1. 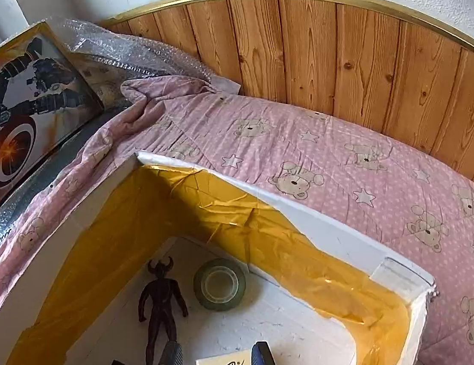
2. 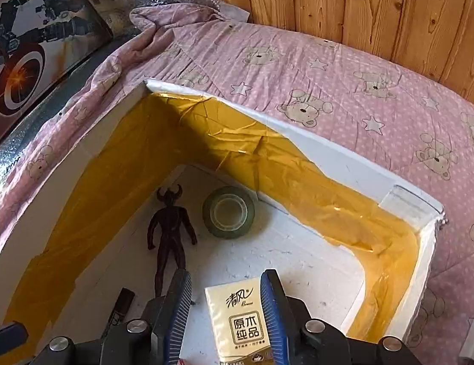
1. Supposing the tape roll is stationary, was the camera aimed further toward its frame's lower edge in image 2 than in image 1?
Yes
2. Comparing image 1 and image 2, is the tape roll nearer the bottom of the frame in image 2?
No
